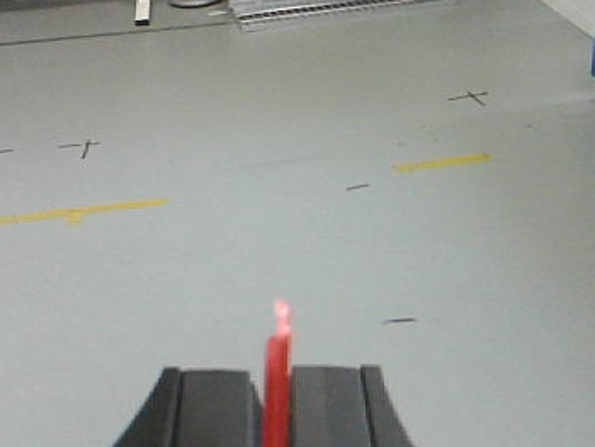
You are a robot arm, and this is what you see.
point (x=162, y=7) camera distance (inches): 151.2
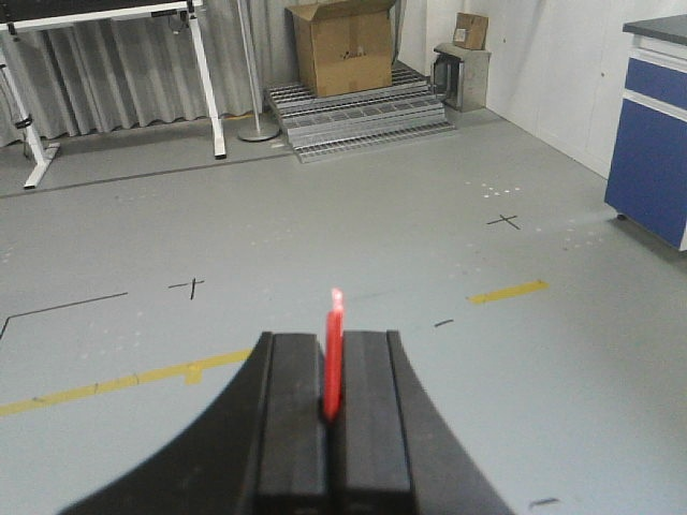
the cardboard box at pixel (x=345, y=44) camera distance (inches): 118.5
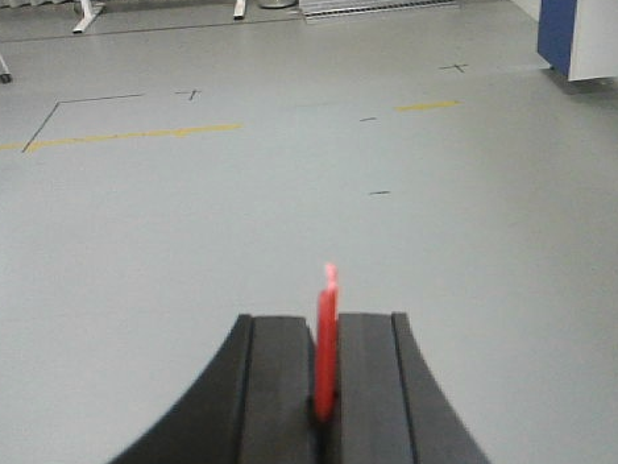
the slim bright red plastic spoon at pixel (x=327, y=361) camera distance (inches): 3.9
